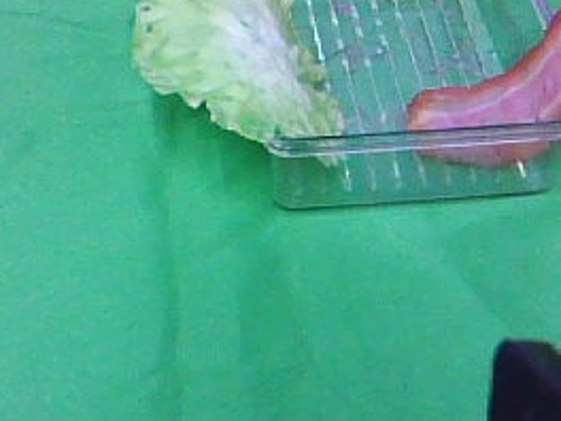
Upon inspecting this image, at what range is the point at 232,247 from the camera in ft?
1.439

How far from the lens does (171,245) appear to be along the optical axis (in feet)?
1.437

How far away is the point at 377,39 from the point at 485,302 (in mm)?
156

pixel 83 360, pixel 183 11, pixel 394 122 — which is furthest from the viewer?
pixel 394 122

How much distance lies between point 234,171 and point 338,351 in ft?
0.323

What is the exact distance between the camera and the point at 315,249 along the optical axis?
440 mm

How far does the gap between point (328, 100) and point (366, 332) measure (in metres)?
0.112

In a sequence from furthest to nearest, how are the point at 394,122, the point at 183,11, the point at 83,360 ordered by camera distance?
the point at 394,122 > the point at 183,11 > the point at 83,360

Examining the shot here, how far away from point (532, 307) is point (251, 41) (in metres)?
0.156

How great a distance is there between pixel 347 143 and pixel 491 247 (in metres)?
0.080

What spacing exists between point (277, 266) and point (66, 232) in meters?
0.090

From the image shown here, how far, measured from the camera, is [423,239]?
1.460 ft

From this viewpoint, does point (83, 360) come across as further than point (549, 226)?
No

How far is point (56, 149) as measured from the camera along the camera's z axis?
1.533 feet

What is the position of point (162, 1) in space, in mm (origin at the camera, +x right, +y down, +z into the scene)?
(-50, -89, 440)

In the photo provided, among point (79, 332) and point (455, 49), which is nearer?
point (79, 332)

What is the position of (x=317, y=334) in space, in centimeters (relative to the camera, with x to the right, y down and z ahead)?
(1.4, 4.8, 41.5)

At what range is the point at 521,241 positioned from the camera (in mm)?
447

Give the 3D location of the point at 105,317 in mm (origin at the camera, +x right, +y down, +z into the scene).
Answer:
(-70, 42, 415)

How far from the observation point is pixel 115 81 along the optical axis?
0.495 metres

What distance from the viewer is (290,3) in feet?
1.617

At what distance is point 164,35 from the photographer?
1.414 ft
